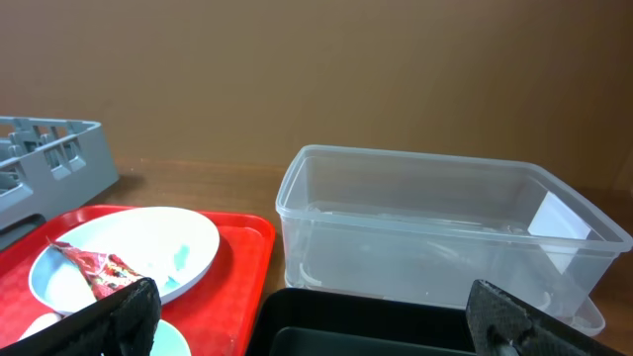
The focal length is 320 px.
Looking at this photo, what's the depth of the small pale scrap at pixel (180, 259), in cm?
Somewhere near 36.9 cm.
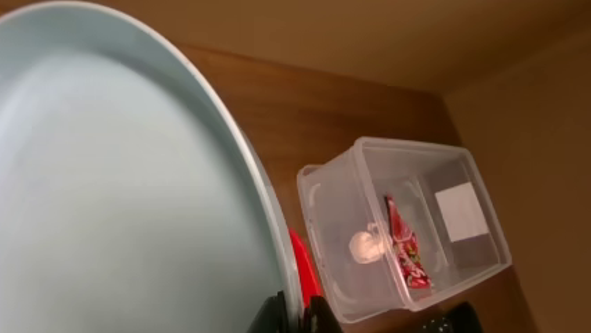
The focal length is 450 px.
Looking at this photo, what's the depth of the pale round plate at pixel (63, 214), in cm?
Somewhere near 11.7 cm.
